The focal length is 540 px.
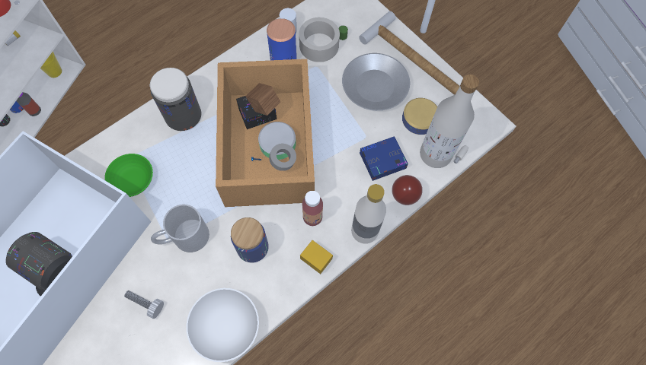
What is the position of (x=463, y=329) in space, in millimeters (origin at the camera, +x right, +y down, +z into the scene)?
(497, 521, 1895)

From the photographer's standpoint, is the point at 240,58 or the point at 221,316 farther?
the point at 240,58

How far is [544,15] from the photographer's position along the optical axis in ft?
7.995

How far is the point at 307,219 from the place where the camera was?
1.145 metres

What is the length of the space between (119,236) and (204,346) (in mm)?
279

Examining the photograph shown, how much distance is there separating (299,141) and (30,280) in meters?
0.619

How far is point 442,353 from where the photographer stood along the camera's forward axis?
1862 mm

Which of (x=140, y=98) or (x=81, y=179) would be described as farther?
(x=140, y=98)

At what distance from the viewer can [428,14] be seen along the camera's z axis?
89.44 inches

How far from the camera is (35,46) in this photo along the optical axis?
6.803 feet

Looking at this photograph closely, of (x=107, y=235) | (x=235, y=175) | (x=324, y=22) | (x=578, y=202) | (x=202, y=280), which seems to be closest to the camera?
(x=107, y=235)

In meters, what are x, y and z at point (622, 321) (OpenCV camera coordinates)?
(1.071, 0.497, 1.914)

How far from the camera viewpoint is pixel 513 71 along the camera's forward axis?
2.317 meters

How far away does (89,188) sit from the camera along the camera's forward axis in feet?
3.938

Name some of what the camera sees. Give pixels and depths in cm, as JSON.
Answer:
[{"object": "ball", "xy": [407, 190], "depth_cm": 114.4}, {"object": "can", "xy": [282, 39], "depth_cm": 122.1}, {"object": "bowl", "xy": [129, 173], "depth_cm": 121.4}, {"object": "plate", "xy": [375, 81], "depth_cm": 131.9}]

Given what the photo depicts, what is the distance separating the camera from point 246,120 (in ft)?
4.020

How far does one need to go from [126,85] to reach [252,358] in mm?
1246

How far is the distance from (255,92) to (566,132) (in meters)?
1.536
